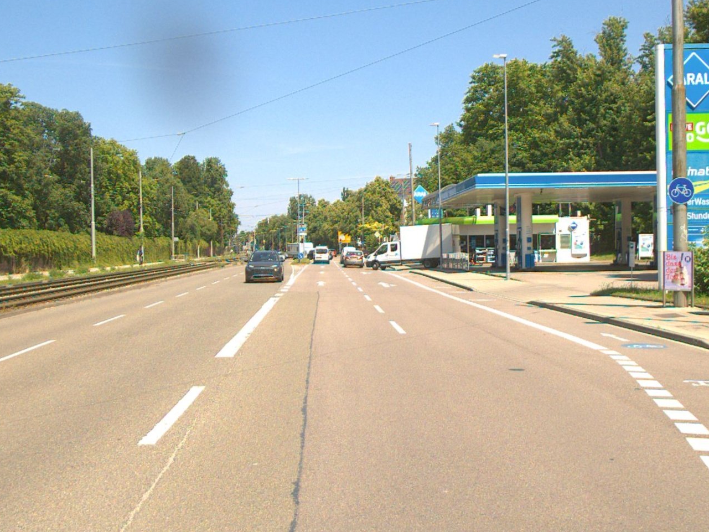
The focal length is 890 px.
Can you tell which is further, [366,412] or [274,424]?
[366,412]

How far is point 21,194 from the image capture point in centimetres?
6933

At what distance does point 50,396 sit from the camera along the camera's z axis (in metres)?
9.36

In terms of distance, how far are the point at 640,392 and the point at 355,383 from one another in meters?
3.16

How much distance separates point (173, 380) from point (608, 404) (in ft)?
16.1

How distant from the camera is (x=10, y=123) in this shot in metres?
65.9

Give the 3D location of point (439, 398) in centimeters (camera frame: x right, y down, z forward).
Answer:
(87, 129, 918)

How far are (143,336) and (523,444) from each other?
10.4m

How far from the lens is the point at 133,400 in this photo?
8951mm

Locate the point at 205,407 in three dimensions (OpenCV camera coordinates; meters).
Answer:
(-1.44, 1.30, 8.67)

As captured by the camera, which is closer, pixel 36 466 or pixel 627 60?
pixel 36 466

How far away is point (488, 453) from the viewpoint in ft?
22.0

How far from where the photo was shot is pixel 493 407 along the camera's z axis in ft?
28.7

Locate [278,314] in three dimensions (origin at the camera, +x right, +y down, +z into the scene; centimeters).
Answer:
(-185, 110, 2151)

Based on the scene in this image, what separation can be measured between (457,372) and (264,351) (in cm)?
341

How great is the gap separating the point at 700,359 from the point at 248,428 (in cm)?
783

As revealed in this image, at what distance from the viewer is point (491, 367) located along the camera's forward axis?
459 inches

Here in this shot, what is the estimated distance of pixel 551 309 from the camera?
24116 millimetres

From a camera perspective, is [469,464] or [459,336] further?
[459,336]

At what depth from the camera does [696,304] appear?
830 inches

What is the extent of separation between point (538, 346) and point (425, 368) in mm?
3701

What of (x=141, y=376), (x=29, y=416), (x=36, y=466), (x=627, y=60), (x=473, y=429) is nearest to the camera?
(x=36, y=466)

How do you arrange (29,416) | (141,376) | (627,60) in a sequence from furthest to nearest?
1. (627,60)
2. (141,376)
3. (29,416)
